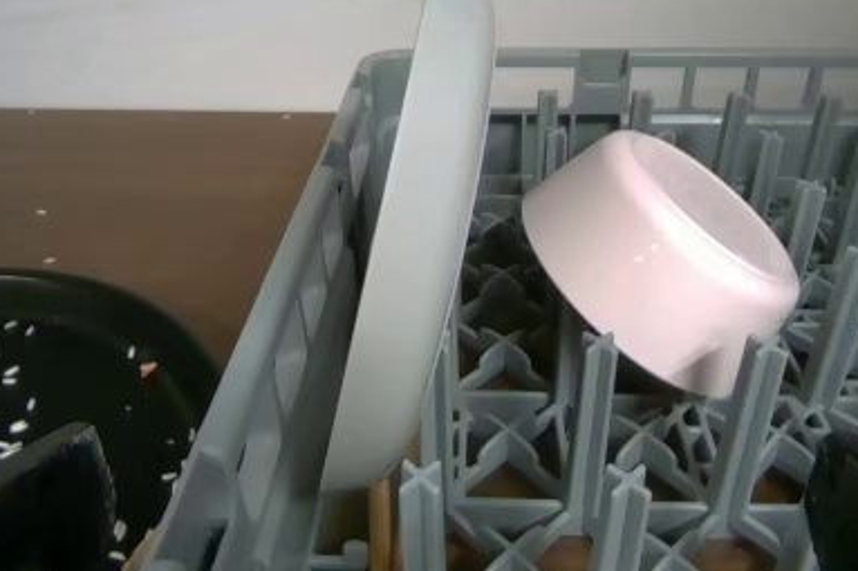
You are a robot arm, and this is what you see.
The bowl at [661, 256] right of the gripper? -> yes
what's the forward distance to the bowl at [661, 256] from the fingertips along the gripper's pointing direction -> Along where the gripper points, the separation between its tips and the bowl at [661, 256] is 16 centimetres.
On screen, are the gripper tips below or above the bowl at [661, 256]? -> The gripper tips appear below the bowl at [661, 256] in the photo.
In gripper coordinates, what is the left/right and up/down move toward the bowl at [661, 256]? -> To line the gripper up with the bowl at [661, 256] in its own frame, it should move 8 centimetres to the right and 6 centimetres down.
